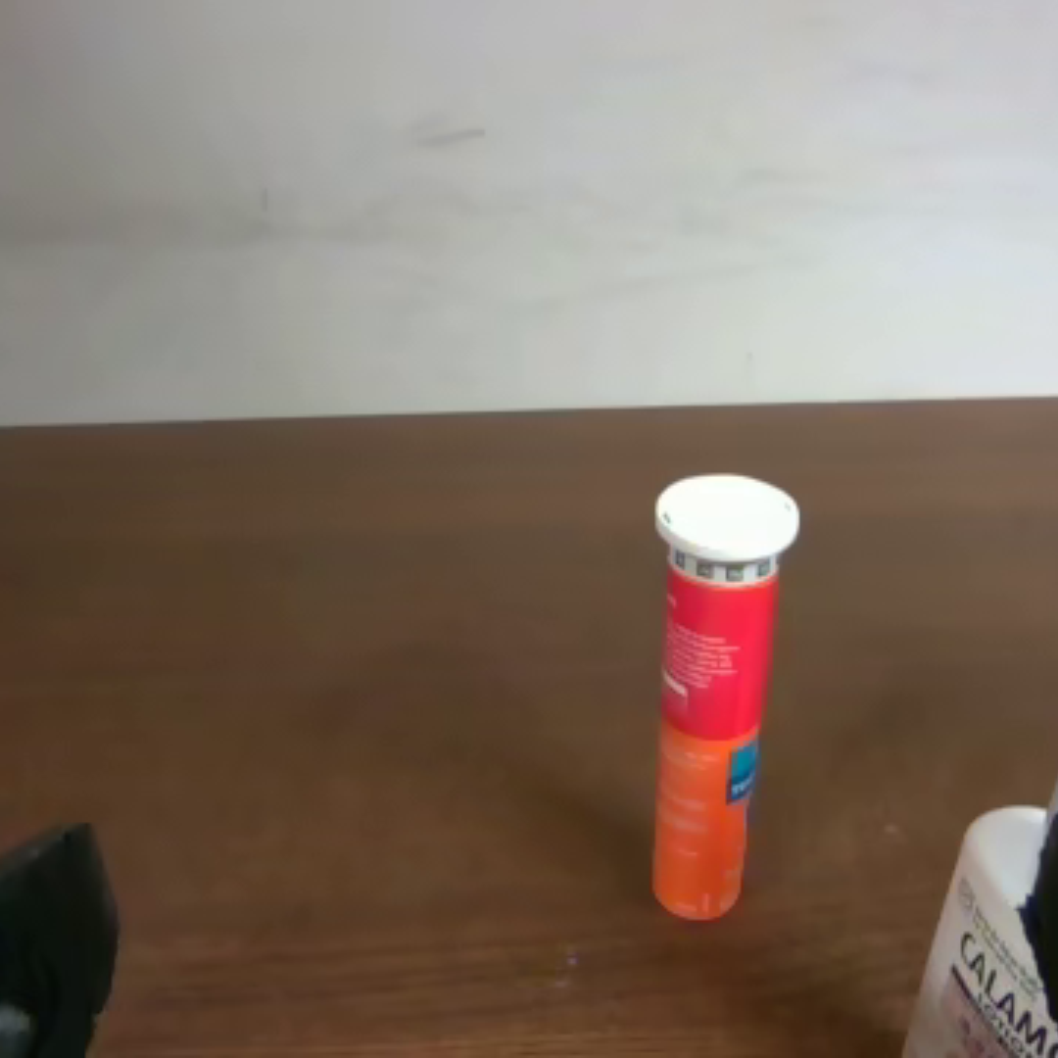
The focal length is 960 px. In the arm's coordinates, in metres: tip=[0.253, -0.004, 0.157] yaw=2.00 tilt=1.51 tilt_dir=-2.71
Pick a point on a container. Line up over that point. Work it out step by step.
Container: pixel (715, 700)
Spot straight below the gripper: below the picture
Offset right in the picture ≈ 0.035 m
Offset up in the picture ≈ 0.128 m
Picture right, in the arm's axes = (cos(yaw), sin(yaw)) = (cos(2.00), sin(2.00)) = (-0.416, 0.909)
Picture up, in the arm's axes = (-sin(yaw), cos(yaw)) = (-0.909, -0.416)
Move = offset right × picture right + offset up × picture up = 0.035 × (-0.416, 0.909) + 0.128 × (-0.909, -0.416) = (-0.131, -0.021) m
Goal = tip + move = (0.253, -0.004) + (-0.131, -0.021) = (0.122, -0.025) m
Distance to move = √((-0.131)² + (-0.021)²) = 0.133 m
Already lined up (within 0.02 m)? 0.133 ≥ 0.02, so no
